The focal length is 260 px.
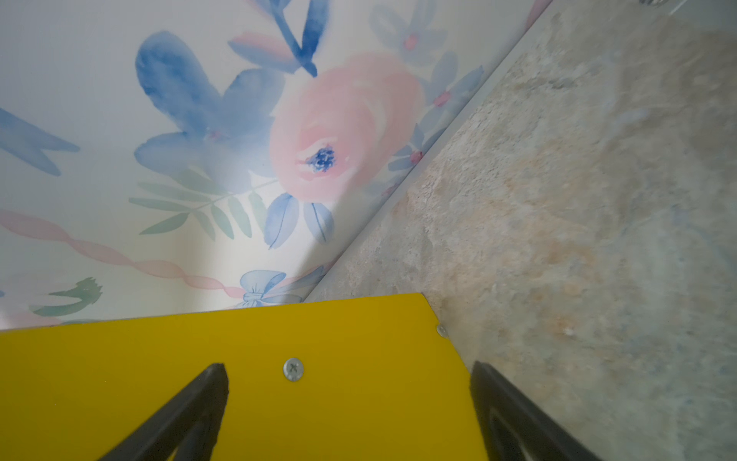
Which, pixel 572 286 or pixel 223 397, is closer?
pixel 223 397

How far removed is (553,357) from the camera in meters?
0.159

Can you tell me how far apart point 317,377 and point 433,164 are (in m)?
0.191

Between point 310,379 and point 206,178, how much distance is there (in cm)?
17.0

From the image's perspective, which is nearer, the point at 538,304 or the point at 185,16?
the point at 185,16

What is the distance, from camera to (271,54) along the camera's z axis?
0.542ft

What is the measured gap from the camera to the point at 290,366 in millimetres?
164

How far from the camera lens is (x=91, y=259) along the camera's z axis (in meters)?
0.243

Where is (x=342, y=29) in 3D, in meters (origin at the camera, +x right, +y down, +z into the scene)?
(-0.004, -0.122, 0.167)

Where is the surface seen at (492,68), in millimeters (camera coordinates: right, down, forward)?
(122, -128, 218)

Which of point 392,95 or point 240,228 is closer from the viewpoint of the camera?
point 392,95

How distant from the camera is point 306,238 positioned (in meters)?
0.324

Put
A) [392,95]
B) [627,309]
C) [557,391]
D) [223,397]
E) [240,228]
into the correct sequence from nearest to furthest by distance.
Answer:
[223,397]
[627,309]
[557,391]
[392,95]
[240,228]

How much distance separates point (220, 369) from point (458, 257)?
0.605 ft

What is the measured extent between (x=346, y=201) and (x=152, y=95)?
0.607 feet

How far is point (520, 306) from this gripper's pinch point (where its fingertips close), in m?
0.143

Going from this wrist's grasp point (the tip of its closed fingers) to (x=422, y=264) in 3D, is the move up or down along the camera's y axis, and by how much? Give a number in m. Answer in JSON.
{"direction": "up", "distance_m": 0.020}

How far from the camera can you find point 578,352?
0.150 metres

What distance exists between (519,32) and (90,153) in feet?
1.067

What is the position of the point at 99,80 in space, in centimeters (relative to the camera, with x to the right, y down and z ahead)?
(-14.3, -8.1, 14.8)

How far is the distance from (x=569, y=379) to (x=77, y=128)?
0.334m

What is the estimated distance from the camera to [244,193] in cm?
24.2

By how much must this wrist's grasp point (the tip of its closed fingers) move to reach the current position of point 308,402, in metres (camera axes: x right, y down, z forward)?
(-0.023, 0.045, 0.059)

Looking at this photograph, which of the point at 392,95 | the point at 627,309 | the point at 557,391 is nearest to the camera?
the point at 627,309

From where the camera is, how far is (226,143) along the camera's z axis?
0.657 ft

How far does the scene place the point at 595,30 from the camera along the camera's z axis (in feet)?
0.504

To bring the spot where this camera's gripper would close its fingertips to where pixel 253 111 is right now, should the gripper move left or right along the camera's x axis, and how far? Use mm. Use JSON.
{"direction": "left", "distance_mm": 69}
